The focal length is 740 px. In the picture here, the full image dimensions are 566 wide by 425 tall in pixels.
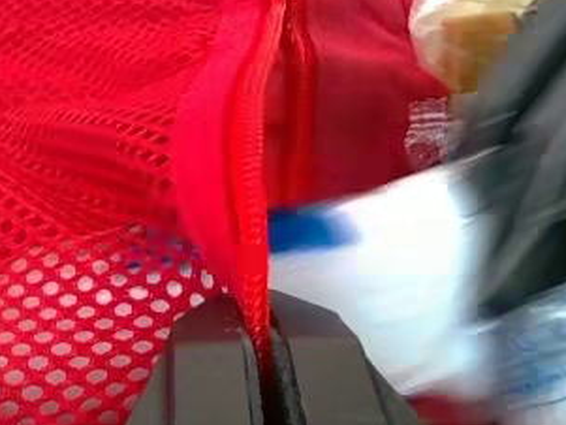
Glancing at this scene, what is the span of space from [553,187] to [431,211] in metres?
0.016

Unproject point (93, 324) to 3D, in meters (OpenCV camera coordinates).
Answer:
(-0.029, 0.017, 0.109)

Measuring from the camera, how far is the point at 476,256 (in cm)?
11.0

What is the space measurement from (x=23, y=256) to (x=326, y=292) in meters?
0.053

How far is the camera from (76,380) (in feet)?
0.336

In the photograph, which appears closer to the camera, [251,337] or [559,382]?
[251,337]

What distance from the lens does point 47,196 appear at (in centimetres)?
13.5

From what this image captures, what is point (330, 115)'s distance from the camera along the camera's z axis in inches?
6.52

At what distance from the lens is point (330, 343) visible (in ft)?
0.249

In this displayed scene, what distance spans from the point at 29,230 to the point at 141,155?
2.4 cm

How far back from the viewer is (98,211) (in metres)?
0.129

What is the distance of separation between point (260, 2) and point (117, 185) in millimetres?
77

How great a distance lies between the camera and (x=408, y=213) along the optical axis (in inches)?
4.38

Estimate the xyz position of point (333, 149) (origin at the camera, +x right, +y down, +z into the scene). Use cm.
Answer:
(1.0, -1.3, 16.2)

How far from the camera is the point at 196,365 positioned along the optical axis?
7.0cm

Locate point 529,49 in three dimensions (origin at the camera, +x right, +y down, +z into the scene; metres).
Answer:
(0.037, -0.024, 0.118)

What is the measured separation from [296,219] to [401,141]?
0.065 m

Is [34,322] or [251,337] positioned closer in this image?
[251,337]

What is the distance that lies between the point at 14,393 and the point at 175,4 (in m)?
0.122

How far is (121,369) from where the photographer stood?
0.104 metres
